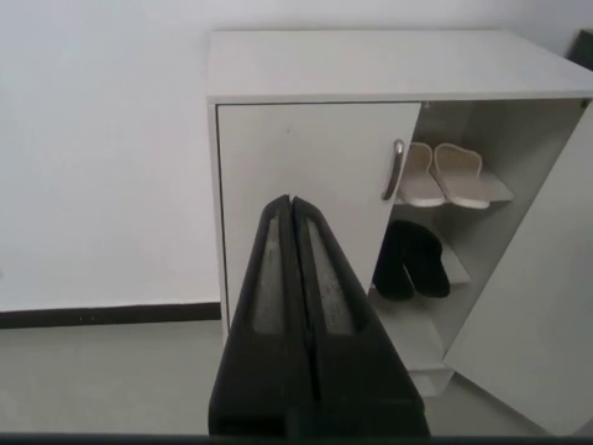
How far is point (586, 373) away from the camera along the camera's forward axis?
2.435ft

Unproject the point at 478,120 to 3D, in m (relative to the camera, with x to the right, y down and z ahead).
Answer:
(0.341, -0.193, 0.803)

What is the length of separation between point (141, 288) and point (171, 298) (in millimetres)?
81

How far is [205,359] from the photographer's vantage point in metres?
1.019

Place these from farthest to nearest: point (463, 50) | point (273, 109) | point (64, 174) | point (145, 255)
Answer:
point (145, 255) > point (64, 174) > point (463, 50) > point (273, 109)

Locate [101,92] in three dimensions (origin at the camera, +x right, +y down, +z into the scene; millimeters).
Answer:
(-343, -230, 683)

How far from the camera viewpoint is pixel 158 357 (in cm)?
100.8

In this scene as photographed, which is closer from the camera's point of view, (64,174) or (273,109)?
(273,109)

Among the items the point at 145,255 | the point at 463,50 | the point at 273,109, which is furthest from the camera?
the point at 145,255

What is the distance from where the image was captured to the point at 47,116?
692 millimetres

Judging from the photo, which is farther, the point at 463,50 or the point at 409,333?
the point at 409,333

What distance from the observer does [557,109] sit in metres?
0.608

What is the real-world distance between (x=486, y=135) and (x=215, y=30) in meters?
0.517

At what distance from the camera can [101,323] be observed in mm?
1039

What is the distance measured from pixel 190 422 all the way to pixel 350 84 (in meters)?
0.820

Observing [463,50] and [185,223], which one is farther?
[185,223]

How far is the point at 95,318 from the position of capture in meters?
1.022

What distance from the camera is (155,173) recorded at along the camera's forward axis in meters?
0.794

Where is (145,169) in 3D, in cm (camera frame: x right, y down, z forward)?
(-30.5, -10.5, 78.7)

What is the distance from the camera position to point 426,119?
0.822 m

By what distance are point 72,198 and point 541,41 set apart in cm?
94.3

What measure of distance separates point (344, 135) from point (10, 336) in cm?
104.3

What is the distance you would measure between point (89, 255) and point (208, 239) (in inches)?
11.12
